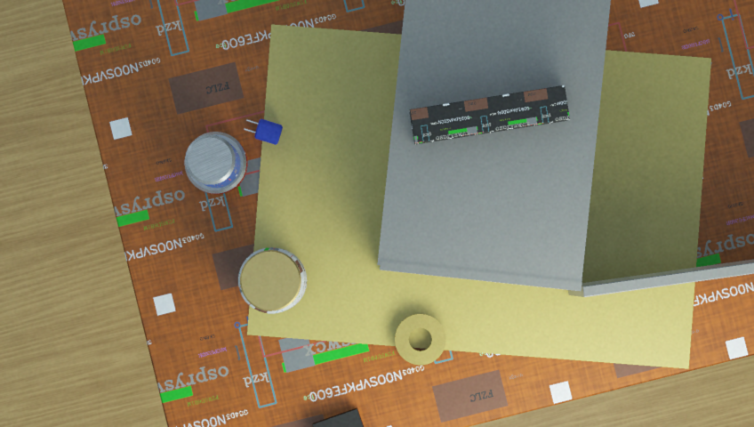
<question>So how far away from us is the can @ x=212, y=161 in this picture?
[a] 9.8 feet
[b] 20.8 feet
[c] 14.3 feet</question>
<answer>a</answer>
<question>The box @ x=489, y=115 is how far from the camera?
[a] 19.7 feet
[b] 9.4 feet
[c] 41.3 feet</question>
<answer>b</answer>
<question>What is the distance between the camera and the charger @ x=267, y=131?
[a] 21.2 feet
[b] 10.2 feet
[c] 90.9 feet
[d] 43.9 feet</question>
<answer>b</answer>
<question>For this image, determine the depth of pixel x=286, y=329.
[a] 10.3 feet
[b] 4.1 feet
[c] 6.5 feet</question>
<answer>a</answer>
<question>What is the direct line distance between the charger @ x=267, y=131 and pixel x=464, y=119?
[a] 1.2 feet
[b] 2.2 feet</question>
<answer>a</answer>
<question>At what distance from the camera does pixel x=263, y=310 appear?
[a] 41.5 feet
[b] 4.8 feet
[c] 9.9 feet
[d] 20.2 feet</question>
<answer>c</answer>
